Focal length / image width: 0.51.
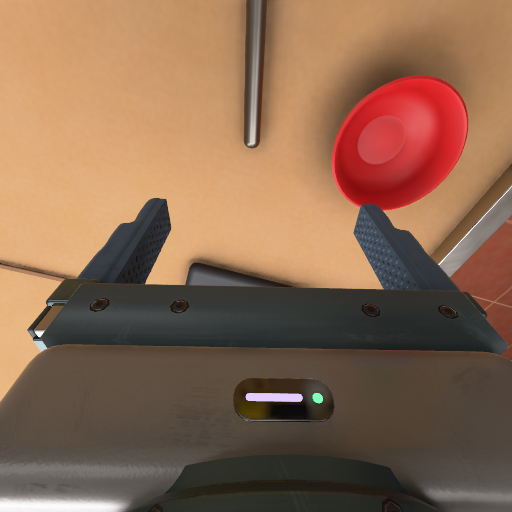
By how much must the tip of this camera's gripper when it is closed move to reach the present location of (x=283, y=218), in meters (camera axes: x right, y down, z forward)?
(0.028, -0.021, 0.160)

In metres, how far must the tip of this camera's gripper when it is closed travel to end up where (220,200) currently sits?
0.159

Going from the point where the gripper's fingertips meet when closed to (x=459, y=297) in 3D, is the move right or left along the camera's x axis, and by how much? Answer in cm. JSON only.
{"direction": "right", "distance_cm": 5.3}

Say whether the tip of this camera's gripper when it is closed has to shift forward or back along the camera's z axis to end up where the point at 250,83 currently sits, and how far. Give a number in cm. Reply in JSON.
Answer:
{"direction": "forward", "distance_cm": 6.7}

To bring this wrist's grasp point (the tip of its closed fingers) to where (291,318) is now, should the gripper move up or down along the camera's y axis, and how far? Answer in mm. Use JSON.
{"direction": "down", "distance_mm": 39}

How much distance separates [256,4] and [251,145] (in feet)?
0.324

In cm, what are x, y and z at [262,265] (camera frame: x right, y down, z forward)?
(0.9, 1.3, 36.4)

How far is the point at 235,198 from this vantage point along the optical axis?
0.308 m

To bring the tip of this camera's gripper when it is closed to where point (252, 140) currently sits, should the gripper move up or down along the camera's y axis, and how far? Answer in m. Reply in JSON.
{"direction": "up", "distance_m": 0.084}

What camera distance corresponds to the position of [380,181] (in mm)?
280

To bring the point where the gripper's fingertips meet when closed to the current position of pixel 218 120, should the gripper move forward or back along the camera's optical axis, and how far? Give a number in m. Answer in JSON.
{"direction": "forward", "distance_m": 0.098}

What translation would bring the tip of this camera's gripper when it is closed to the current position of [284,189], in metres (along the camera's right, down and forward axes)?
(0.027, -0.050, 0.139)

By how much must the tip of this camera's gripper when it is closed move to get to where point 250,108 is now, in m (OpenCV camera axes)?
(-0.009, -0.106, 0.078)

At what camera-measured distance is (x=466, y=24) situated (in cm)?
21.8

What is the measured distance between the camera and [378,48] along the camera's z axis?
227mm

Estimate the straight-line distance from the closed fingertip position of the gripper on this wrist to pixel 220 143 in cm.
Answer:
14.7

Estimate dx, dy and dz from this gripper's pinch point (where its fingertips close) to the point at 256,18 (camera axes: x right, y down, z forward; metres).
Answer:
(-0.004, -0.154, 0.042)

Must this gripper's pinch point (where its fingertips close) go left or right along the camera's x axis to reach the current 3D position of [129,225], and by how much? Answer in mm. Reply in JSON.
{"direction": "left", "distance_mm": 64}

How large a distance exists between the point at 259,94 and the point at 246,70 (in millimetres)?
20

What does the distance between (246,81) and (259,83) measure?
0.011 meters
